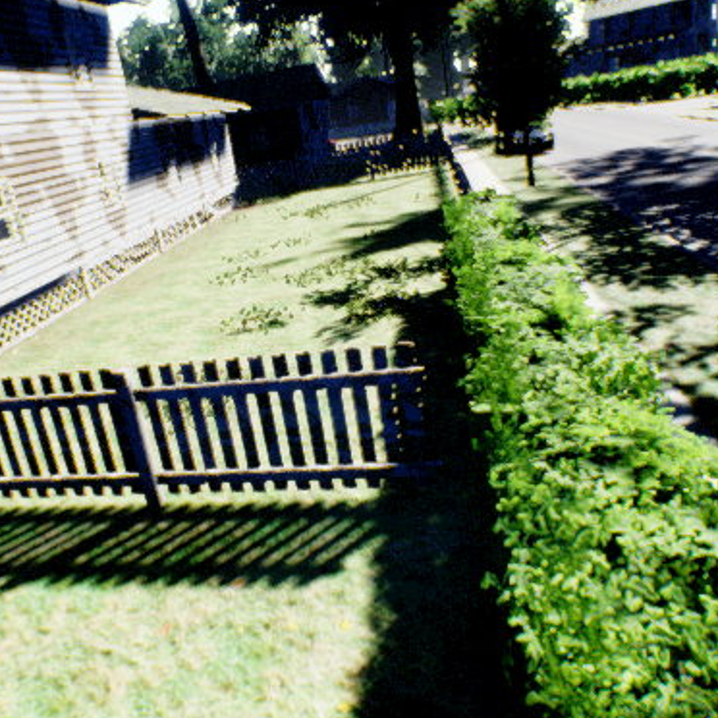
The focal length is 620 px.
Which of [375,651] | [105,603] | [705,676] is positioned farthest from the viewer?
[105,603]

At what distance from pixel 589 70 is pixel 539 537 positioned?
8005 cm

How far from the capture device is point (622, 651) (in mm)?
2583

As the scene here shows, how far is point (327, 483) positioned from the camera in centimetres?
658

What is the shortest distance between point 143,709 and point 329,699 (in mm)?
1331

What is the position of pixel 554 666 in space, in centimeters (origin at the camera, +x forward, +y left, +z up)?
(254, -70, -111)

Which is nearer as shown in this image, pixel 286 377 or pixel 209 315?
pixel 286 377

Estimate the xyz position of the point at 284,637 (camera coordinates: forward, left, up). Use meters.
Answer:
(5.04, 0.61, -2.13)

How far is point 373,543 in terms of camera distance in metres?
5.93

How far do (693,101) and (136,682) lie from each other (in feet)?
159

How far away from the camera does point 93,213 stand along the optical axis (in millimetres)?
16159

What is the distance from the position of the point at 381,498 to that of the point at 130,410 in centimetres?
274

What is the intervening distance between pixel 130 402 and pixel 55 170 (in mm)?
11063

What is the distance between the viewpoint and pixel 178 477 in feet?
21.9

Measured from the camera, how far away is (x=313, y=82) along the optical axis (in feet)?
131

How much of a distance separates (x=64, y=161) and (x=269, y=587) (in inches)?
536

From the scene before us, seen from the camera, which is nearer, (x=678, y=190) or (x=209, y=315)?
(x=209, y=315)

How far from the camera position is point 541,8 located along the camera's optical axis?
18.3m

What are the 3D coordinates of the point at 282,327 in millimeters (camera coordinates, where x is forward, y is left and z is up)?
(11736, 1505, 636)

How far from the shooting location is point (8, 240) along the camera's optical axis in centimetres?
2068

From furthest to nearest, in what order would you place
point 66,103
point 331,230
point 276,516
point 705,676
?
1. point 331,230
2. point 66,103
3. point 276,516
4. point 705,676

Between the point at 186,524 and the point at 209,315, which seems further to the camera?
the point at 209,315

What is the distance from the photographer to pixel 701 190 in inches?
682
